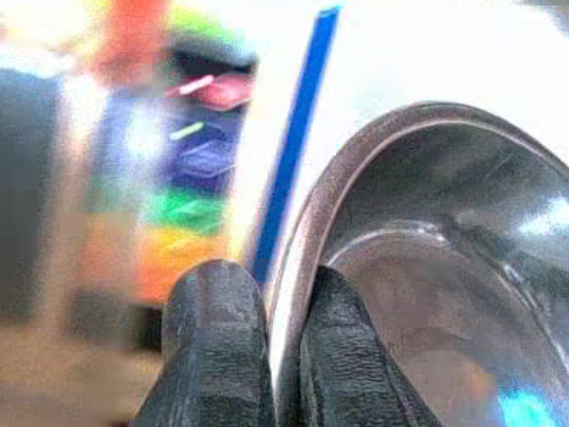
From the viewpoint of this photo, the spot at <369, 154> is 11 centimeters away.
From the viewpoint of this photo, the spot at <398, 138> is 12 centimeters away.
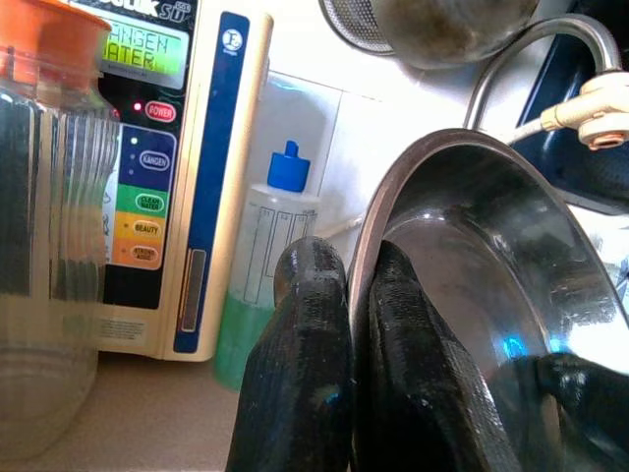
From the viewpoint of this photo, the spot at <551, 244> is 19 centimeters away.
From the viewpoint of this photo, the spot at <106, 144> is 23 centimeters away.
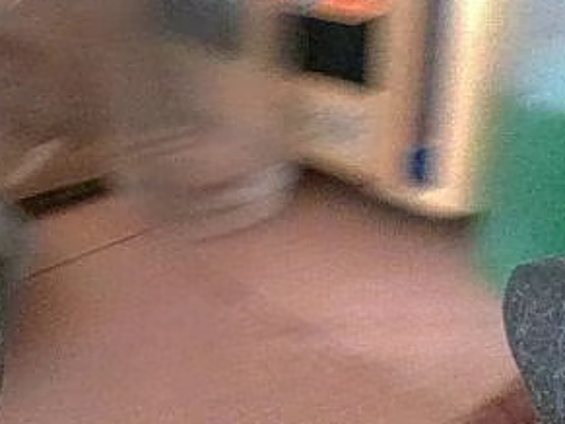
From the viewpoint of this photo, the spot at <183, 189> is 36 centimeters away.
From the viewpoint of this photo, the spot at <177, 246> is 35 centimeters away.
